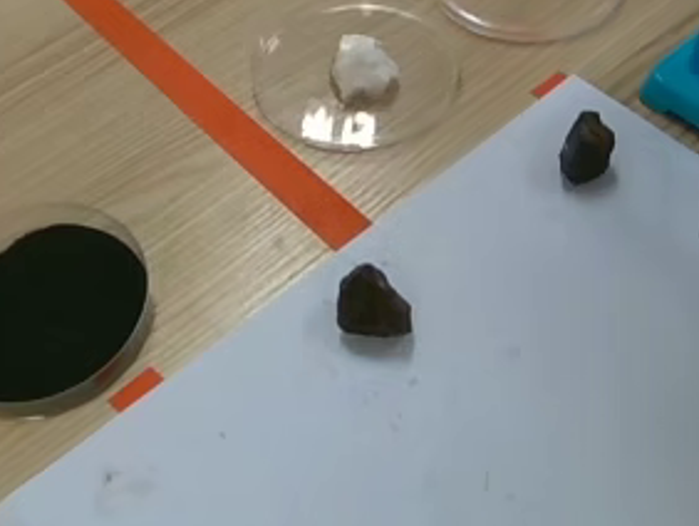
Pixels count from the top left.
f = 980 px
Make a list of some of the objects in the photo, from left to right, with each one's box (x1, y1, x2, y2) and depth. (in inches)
- clear petri dish: [253, 2, 461, 151], 17.6 in
- white chunk: [332, 35, 399, 107], 16.6 in
- dark brown rock: [337, 263, 411, 337], 13.5 in
- dark brown rock: [560, 112, 615, 186], 14.8 in

